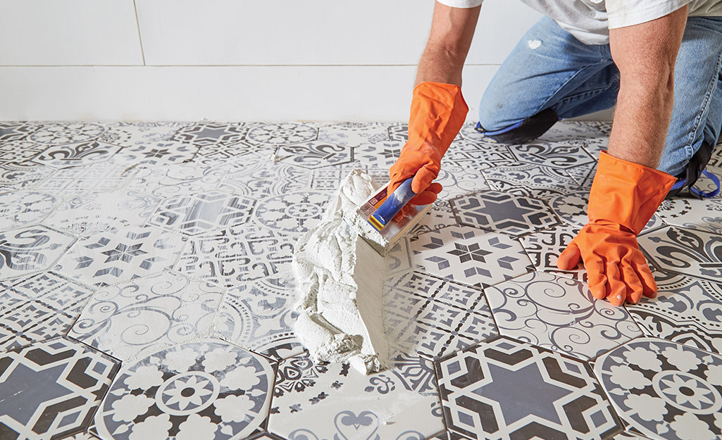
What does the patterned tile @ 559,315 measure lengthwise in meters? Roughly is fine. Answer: approx. 0.23 m
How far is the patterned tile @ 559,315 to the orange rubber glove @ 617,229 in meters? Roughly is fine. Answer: approx. 0.19 m
